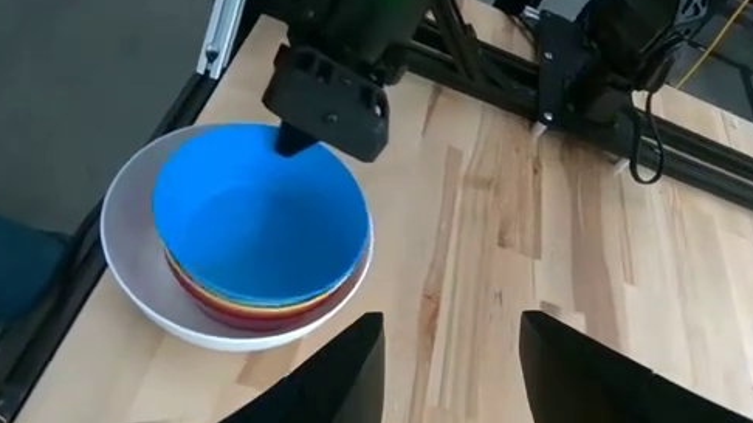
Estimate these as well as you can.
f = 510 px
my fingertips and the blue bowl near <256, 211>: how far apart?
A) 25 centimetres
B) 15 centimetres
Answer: A) 25 centimetres
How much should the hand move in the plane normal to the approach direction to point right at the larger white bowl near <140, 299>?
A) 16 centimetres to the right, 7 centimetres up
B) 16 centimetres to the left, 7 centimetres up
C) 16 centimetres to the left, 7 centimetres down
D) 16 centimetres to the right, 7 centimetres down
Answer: C) 16 centimetres to the left, 7 centimetres down
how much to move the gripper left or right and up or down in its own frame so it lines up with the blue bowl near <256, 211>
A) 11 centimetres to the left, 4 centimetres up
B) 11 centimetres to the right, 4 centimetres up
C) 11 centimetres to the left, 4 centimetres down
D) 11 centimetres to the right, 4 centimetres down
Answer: C) 11 centimetres to the left, 4 centimetres down
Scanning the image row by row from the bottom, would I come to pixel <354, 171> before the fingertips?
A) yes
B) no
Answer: B) no
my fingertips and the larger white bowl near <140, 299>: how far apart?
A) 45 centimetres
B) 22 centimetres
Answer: B) 22 centimetres
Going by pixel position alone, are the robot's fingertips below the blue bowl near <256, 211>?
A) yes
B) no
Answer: A) yes
